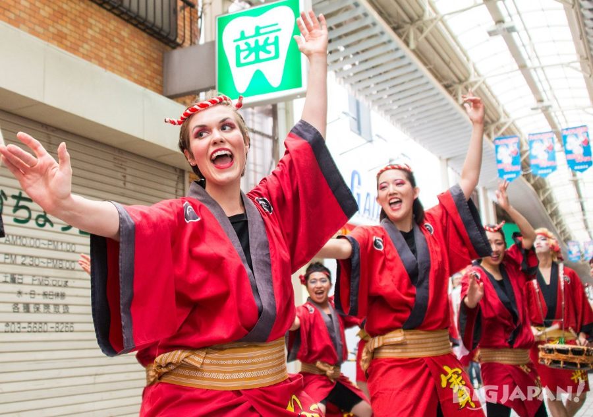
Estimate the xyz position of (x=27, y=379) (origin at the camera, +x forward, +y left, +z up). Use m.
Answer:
(5.62, 2.48, -1.57)

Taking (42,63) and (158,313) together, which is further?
(42,63)

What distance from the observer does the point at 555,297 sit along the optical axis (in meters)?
6.23

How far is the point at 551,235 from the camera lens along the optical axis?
6.49 m

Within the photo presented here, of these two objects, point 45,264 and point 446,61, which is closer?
point 45,264

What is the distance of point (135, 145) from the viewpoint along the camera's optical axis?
6844 mm

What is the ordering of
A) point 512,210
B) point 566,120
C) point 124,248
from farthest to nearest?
point 566,120
point 512,210
point 124,248

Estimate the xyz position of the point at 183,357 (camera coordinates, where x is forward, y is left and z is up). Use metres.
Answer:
(2.02, 0.37, -0.49)

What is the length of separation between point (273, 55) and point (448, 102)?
785 cm

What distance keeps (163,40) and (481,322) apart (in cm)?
524

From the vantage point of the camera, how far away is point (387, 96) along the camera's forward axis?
513 inches

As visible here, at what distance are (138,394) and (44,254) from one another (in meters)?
2.01

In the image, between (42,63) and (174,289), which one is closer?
(174,289)

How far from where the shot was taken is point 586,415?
23.1 feet

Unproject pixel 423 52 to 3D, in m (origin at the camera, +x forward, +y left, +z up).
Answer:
(13.08, -2.71, 3.34)

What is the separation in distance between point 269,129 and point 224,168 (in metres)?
7.24

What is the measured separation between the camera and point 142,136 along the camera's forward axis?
6.60 m

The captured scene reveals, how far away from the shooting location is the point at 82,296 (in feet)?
21.0

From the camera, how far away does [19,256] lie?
5.71 meters

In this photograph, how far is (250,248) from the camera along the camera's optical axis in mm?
2178

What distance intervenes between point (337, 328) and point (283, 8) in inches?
142

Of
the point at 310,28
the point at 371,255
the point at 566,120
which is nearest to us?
the point at 310,28

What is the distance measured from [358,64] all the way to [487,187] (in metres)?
12.3
